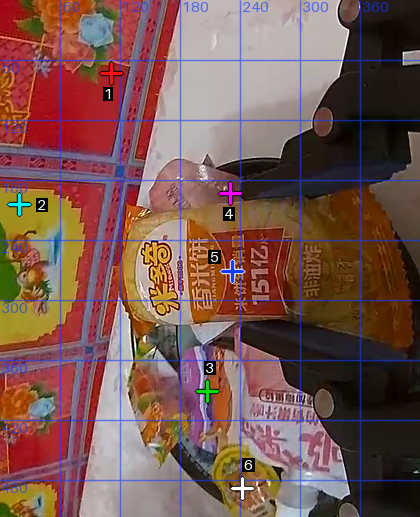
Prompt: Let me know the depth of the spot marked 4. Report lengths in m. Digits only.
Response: 0.151

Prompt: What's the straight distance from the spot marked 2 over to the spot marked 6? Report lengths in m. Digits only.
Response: 0.206

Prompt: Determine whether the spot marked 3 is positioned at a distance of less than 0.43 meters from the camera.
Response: Yes.

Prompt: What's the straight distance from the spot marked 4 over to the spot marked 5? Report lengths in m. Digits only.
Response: 0.047

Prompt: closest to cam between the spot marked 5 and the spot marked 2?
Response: spot marked 5

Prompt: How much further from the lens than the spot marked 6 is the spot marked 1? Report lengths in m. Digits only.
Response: 0.065

